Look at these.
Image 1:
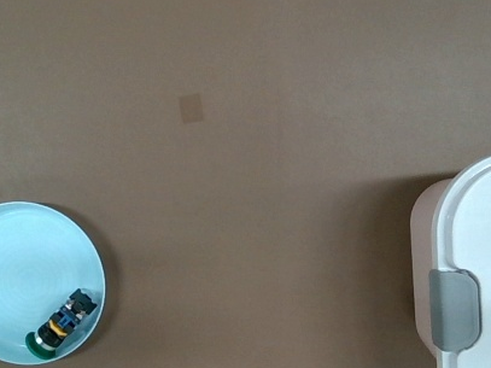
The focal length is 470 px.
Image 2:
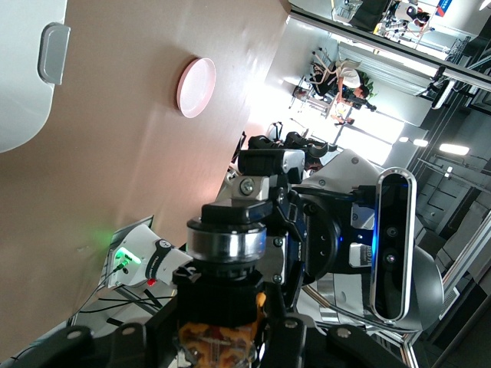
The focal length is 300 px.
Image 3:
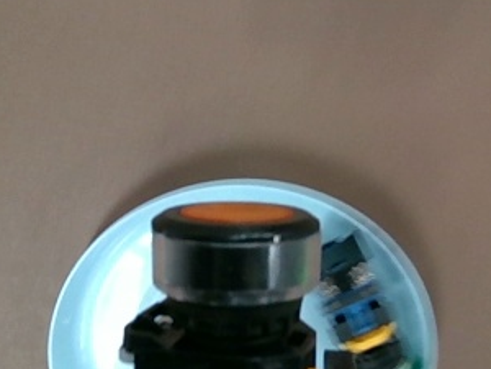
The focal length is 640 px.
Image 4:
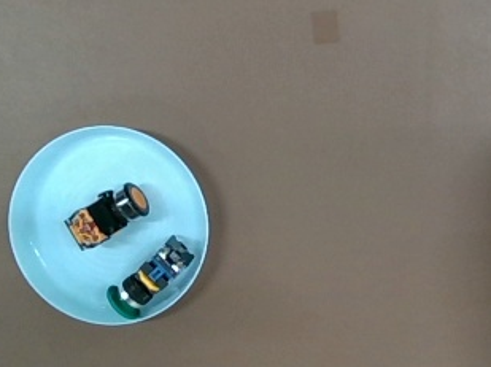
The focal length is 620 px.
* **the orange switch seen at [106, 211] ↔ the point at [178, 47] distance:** 16.4 centimeters.
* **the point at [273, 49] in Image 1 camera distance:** 51.5 centimeters.
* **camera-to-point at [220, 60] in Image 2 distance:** 98.2 centimeters.
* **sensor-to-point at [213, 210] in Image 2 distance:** 13.2 centimeters.
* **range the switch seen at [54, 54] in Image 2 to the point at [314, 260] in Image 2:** 34.8 centimeters.
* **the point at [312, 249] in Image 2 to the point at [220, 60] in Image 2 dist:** 89.4 centimeters.
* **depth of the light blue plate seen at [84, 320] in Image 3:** 32.3 centimeters.
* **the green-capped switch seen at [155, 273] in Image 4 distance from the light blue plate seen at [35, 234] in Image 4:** 13.3 centimeters.
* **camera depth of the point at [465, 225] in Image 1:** 36.9 centimeters.
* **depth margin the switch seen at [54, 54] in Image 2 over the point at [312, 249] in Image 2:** 8.8 centimeters.
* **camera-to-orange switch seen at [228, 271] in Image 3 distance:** 13.0 centimeters.
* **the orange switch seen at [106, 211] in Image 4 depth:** 56.9 centimeters.
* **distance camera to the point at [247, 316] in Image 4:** 59.6 centimeters.
